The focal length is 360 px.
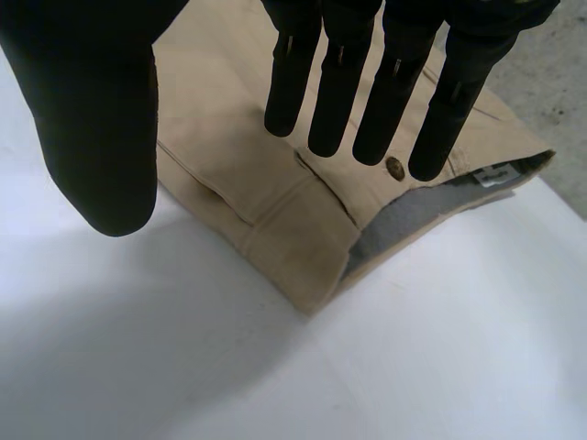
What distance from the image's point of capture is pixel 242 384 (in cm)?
12.8

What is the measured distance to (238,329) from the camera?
5.47 inches

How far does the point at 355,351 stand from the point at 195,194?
0.328 ft

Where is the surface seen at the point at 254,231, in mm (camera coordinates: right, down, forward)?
(-16, 7, 165)

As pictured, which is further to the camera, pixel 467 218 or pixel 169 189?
pixel 467 218

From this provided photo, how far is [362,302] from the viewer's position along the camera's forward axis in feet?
0.581

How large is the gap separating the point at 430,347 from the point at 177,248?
133 mm

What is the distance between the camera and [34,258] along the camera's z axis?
122 mm

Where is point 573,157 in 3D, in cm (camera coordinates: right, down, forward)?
(40.4, -8.5, 51.0)

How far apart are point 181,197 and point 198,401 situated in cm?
8.5

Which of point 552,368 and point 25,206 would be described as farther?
point 552,368

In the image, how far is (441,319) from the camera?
0.199 meters

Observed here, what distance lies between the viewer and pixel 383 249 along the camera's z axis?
0.210m

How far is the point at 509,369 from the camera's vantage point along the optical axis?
20.2 cm

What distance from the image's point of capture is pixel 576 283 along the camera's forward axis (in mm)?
327

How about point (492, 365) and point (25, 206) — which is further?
point (492, 365)

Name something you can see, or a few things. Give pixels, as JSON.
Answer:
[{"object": "waistband", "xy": [293, 220]}]
